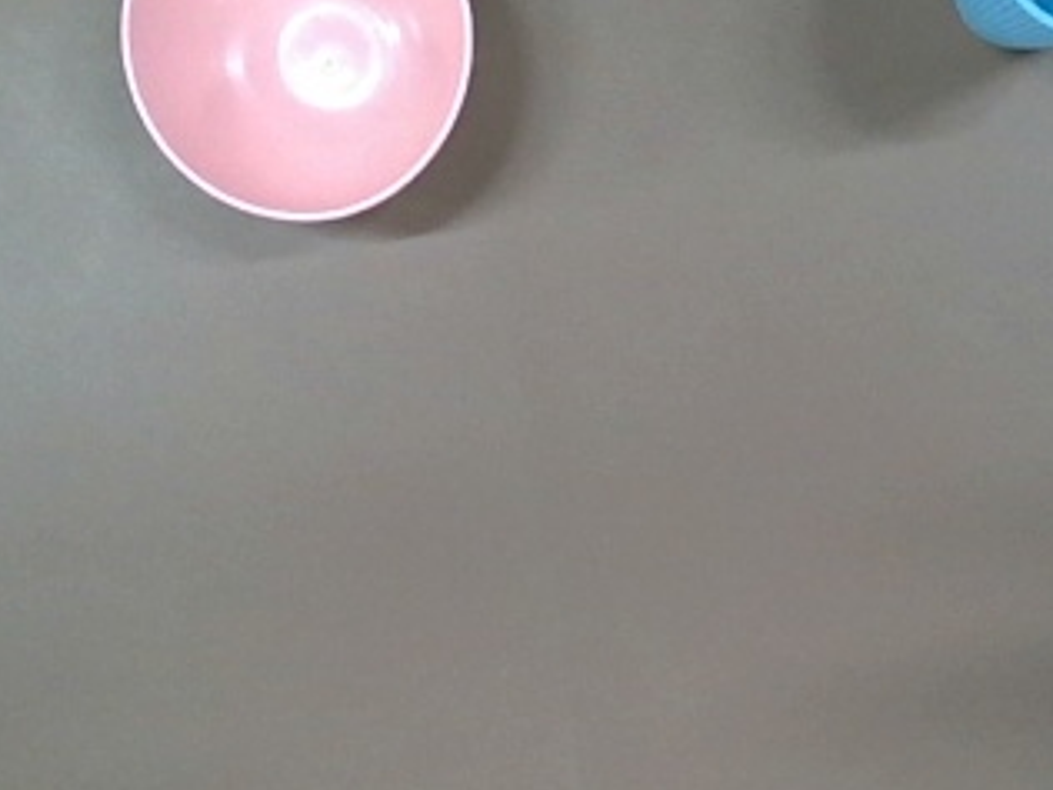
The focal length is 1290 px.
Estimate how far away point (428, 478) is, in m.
0.570
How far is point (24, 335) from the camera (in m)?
0.570
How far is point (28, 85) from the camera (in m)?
0.550
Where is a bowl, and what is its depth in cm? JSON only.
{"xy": [298, 5], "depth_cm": 52.4}
